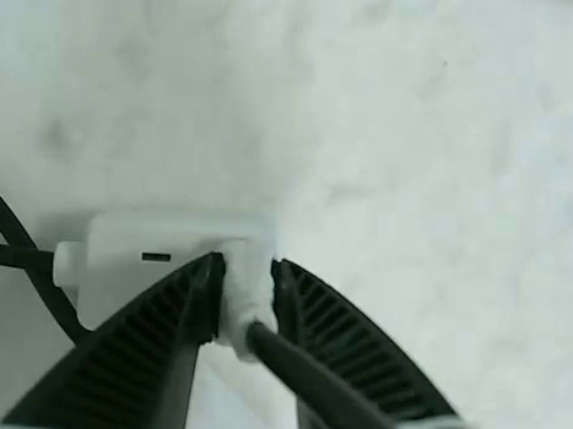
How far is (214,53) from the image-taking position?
15.8 centimetres

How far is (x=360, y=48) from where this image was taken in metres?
0.162

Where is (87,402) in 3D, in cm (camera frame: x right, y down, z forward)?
(-3.0, 2.9, 8.5)

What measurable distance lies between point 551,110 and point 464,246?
0.155ft

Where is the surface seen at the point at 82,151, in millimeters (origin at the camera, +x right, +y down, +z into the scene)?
(-59, -18, 157)

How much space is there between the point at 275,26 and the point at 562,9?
8.4 centimetres

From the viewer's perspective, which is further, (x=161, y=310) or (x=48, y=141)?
(x=48, y=141)

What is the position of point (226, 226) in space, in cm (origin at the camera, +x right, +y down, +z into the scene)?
(-1.5, 0.3, 13.9)

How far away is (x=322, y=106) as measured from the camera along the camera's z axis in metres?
0.162

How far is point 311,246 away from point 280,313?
0.158 feet

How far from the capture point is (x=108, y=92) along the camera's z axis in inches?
6.16

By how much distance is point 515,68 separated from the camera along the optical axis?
0.166 meters

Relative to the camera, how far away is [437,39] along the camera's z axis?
0.536ft

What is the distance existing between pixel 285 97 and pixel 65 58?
6.4 centimetres

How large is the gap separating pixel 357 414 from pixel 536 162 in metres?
0.119

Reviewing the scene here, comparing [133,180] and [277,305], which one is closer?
[277,305]

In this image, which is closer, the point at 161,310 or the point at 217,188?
the point at 161,310

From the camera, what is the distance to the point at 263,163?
16.1 cm

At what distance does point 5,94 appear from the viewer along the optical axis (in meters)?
0.154

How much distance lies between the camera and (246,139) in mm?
161
